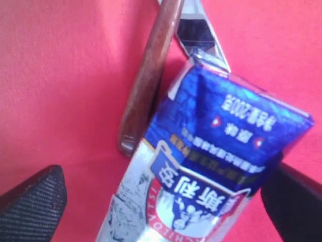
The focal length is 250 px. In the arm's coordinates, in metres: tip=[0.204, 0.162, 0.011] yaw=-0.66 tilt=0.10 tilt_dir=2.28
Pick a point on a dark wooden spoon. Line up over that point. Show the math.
Dark wooden spoon: pixel (151, 75)
Spot straight below the gripper: (163, 180)
Error right in the image ≈ -0.008 m
Error up in the image ≈ 0.048 m
Image right, in the arm's axes = (cos(yaw), sin(yaw)) = (cos(-0.66), sin(-0.66)) = (0.790, -0.613)
Image up, in the arm's axes = (-sin(yaw), cos(yaw)) = (0.613, 0.790)
Move = error right × image right + error up × image up = -0.008 × (0.790, -0.613) + 0.048 × (0.613, 0.790) = (0.023, 0.043) m
New position = tip + move = (0.204, 0.162) + (0.023, 0.043) = (0.227, 0.205) m
Length of the move = √(0.023² + 0.043²) = 0.049 m
Lined up to begin with (within 0.02 m)? 0.049 ≥ 0.02, so no
